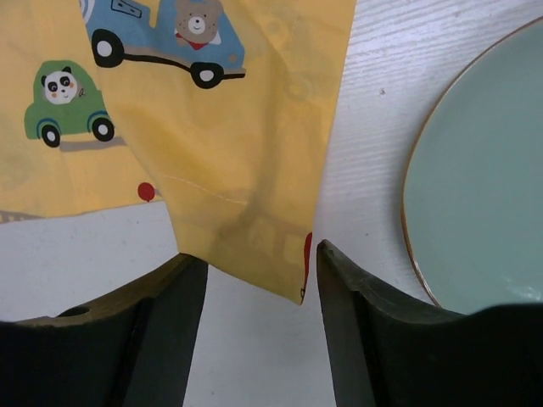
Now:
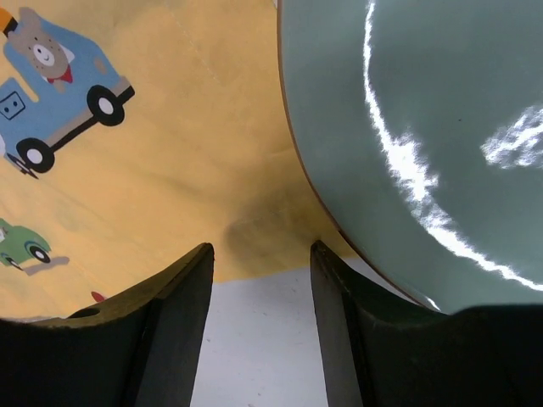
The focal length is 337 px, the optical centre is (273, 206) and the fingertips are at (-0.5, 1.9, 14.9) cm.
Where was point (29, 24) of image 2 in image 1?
[210, 7]
